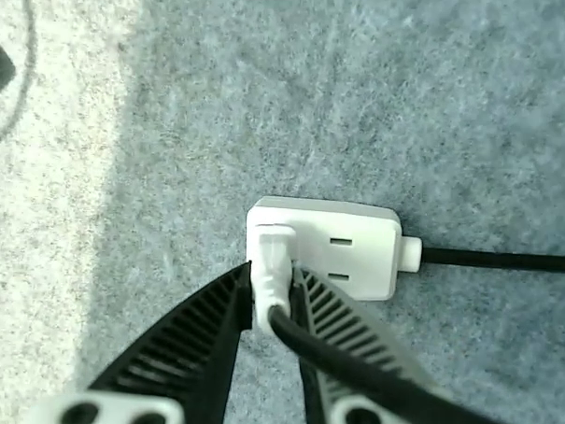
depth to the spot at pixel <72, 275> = 20cm
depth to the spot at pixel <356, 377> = 8cm
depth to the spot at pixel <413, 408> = 7cm
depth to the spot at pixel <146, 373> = 9cm
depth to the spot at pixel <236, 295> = 12cm
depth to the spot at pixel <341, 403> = 8cm
